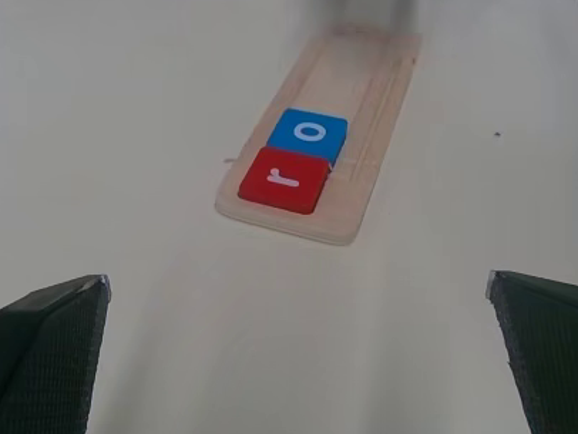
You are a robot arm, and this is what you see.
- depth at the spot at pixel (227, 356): 17 cm
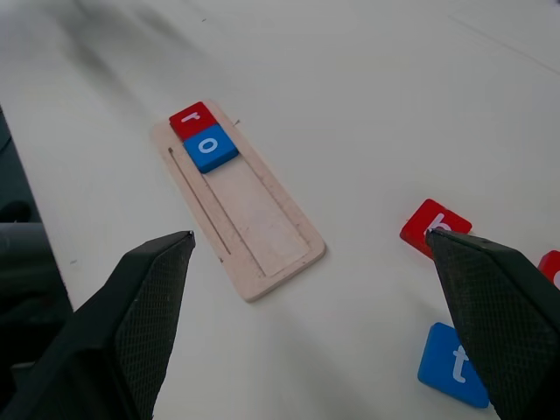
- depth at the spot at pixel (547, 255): 19 cm
